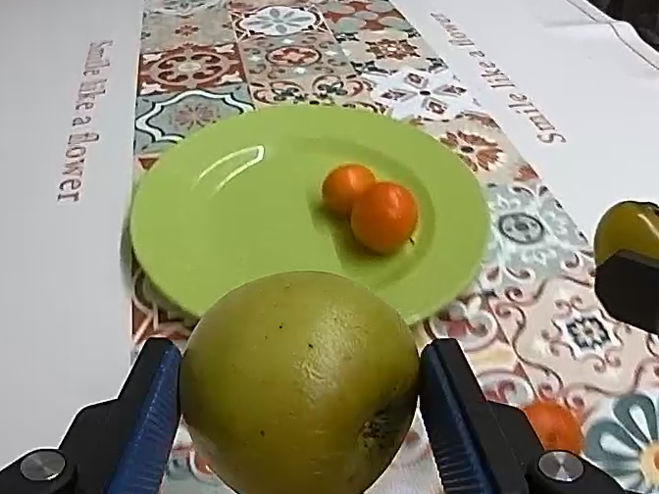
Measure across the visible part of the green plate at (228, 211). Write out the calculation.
True size ≈ 21.8 cm
Edge pixels: (132, 207), (488, 217)
Size in the image = √((488 - 132)² + (217 - 207)²) = 356 px
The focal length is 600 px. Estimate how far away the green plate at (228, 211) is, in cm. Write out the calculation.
Distance from the camera = focal length · true size / size in the image = 600 · 21.8 / 356 = 36.7 cm
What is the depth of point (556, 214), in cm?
38.9
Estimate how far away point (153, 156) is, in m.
0.442
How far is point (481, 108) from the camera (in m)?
0.498
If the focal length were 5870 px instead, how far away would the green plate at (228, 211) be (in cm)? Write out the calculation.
Distance from the camera = focal length · true size / size in the image = 5870 · 21.8 / 356 = 359.5 cm
